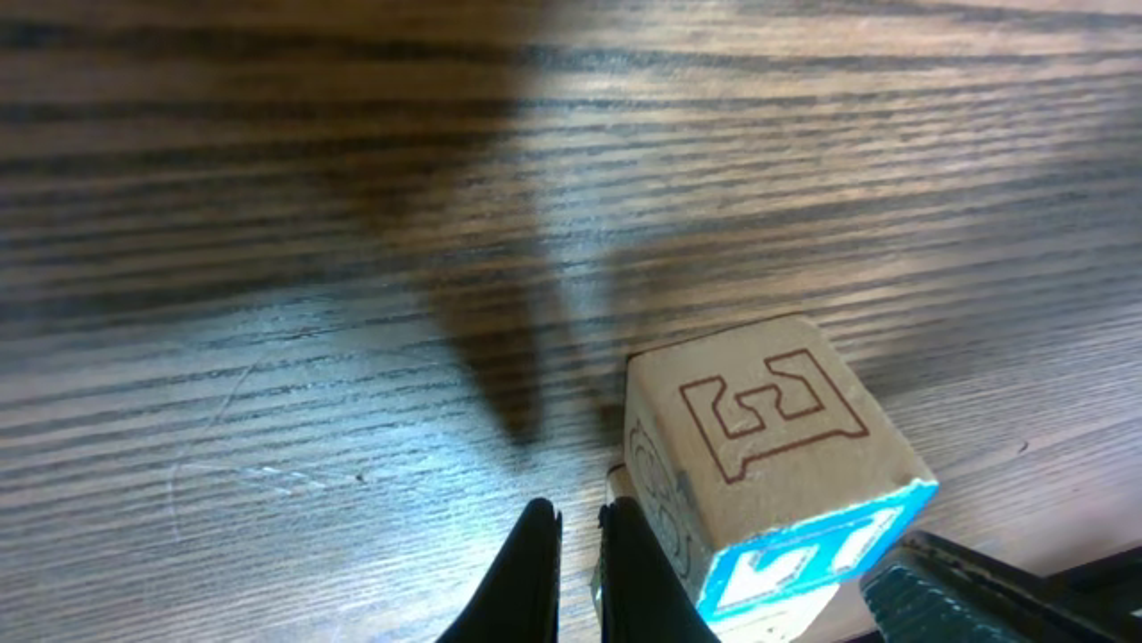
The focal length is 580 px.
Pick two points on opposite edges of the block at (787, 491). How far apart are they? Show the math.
True size ≈ 4.1 cm
Edges: (731, 329), (821, 588)
Size in pixels = √((821 − 731)² + (588 − 329)²) = 274 px
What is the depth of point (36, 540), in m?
0.08
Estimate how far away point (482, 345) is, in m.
0.08
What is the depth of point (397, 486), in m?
0.09
